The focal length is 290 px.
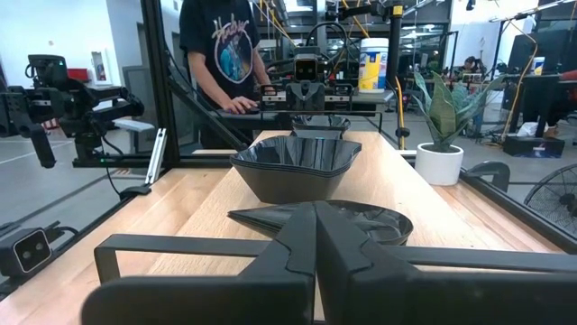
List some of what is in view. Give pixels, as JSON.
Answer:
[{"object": "person", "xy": [221, 54]}]

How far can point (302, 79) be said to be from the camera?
1.919 feet

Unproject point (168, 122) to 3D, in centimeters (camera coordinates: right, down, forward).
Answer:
(-29.9, -10.8, 74.3)

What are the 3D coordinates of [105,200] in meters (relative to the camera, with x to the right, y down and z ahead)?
(-1.544, 0.312, 2.493)

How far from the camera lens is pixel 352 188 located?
259 millimetres

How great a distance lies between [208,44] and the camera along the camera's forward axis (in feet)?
3.76

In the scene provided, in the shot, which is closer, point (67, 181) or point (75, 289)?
point (75, 289)

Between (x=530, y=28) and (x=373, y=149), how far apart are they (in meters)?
4.97

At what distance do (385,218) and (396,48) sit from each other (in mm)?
1239

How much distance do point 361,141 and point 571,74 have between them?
15.161 feet

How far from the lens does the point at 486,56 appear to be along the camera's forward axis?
4.28 m

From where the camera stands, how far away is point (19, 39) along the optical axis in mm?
3995

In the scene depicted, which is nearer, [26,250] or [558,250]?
[26,250]

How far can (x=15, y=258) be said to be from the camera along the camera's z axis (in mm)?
355

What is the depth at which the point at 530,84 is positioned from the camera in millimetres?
3651

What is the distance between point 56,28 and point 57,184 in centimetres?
273.4

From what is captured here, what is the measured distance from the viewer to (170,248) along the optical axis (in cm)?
12.1

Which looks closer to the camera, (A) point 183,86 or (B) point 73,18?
(A) point 183,86
